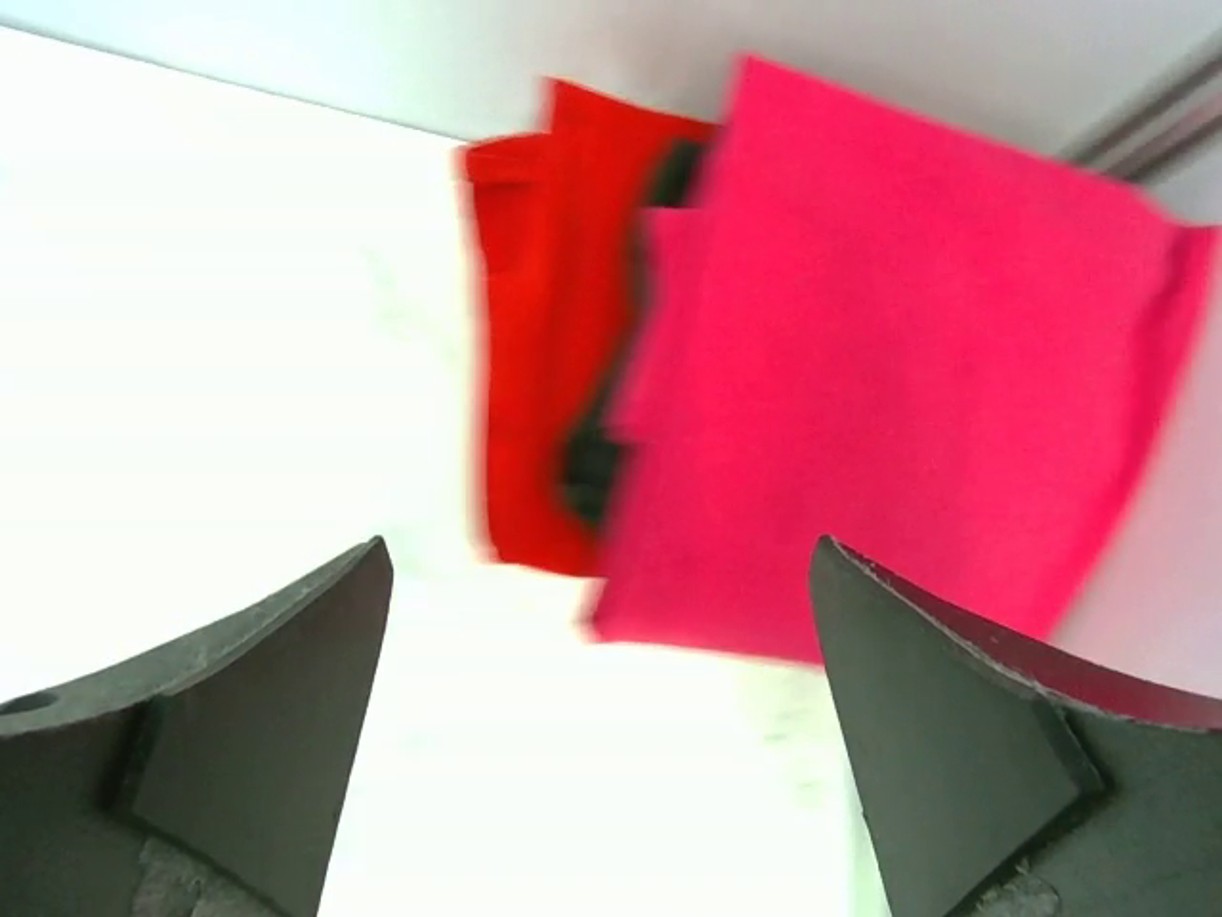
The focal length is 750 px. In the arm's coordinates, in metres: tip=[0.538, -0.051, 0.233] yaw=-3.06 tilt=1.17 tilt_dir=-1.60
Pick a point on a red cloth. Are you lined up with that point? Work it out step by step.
Red cloth: pixel (927, 348)
Where the gripper would land if lowered straight down: (480, 634)
Error right in the image ≈ 0.155 m
Error up in the image ≈ 0.104 m
Image right, in the arm's axes = (cos(yaw), sin(yaw)) = (cos(-3.06), sin(-3.06)) = (-0.997, -0.082)
Image up, in the arm's axes = (-sin(yaw), cos(yaw)) = (0.082, -0.997)
Move = error right * image right + error up * image up = 0.155 * (-0.997, -0.082) + 0.104 * (0.082, -0.997) = (-0.146, -0.116) m
Goal = tip + move = (0.538, -0.051) + (-0.146, -0.116) = (0.392, -0.167) m
Distance to move = sqrt((-0.146)^2 + (-0.116)^2) = 0.186 m
Lined up (within 0.02 m)? 0.186 >= 0.02, so no
